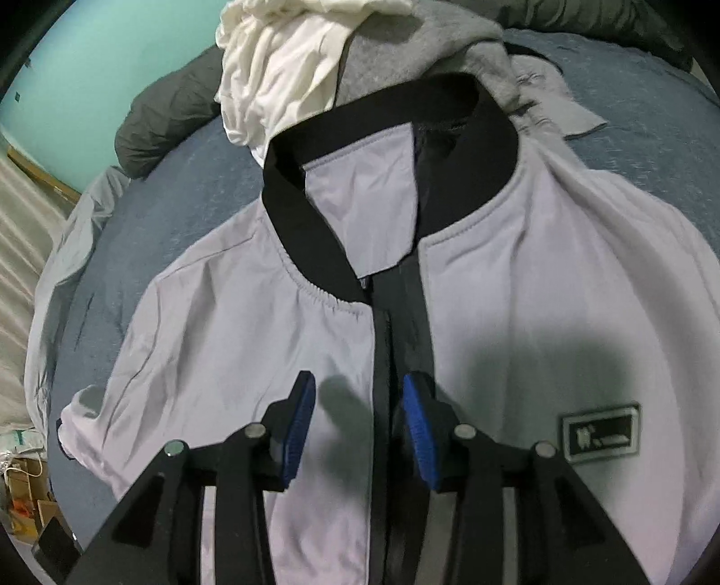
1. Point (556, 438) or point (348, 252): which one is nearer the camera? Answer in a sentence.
The closer one is point (556, 438).
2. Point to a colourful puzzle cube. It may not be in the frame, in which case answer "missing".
missing
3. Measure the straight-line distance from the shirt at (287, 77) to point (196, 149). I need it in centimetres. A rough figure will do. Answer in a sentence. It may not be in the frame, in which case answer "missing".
My estimate is 43 cm.
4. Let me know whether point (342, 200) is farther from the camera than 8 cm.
yes
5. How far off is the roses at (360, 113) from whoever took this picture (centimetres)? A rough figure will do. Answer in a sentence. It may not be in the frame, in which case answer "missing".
missing
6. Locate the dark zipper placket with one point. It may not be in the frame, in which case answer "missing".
(407, 324)
